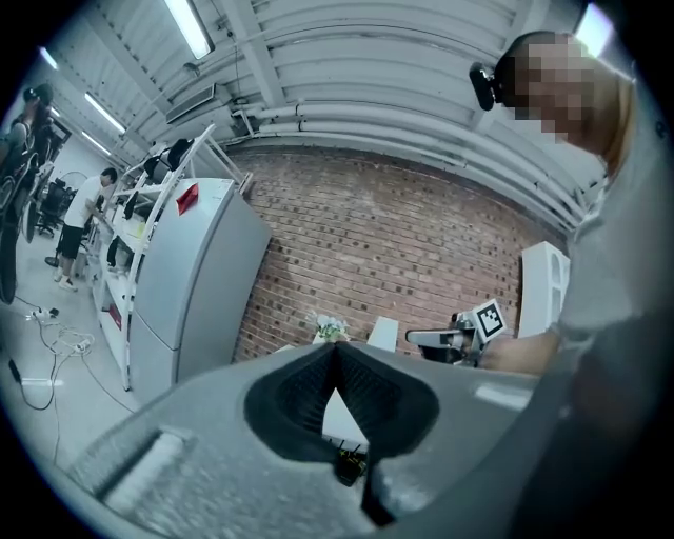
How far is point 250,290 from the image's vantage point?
1.069 meters

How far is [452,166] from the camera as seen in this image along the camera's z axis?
120.7 cm

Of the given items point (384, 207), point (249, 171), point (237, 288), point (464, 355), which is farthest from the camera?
point (249, 171)

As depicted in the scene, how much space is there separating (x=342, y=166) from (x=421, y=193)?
0.748 metres

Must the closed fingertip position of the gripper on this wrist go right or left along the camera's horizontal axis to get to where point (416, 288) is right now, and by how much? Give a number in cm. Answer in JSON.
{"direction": "right", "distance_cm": 55.0}

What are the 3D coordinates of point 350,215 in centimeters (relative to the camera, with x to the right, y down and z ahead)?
(10.4, -40.9, 120.7)

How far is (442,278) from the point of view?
1.037 metres

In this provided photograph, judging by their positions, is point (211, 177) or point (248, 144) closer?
point (211, 177)

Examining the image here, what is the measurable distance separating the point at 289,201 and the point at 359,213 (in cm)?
61.9

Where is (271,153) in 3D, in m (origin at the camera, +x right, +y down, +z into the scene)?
(-0.736, -1.285, 1.485)

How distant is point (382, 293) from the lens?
1.058 m

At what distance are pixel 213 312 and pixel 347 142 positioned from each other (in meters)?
1.847

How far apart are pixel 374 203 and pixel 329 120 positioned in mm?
910

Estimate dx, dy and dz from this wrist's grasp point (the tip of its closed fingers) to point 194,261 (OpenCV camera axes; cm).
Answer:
(-64.2, -7.9, 45.9)

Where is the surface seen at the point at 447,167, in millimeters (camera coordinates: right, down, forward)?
(1093, -990, 1239)

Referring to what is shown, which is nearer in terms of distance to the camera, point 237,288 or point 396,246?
point 237,288

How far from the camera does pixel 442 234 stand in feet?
3.634

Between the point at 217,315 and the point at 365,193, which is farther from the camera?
the point at 365,193

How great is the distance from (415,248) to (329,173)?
1.000 meters

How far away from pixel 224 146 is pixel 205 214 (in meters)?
1.876

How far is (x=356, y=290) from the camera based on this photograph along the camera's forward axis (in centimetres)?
108.1

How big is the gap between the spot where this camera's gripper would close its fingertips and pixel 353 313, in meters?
0.979

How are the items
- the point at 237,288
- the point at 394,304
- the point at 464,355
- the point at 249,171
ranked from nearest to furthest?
the point at 464,355, the point at 237,288, the point at 394,304, the point at 249,171

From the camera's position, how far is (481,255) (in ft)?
3.414

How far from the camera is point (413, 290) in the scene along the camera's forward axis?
3.419 feet

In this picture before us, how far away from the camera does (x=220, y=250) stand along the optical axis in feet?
2.324

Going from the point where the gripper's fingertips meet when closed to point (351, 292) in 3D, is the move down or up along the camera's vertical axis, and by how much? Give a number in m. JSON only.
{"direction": "down", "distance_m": 0.117}
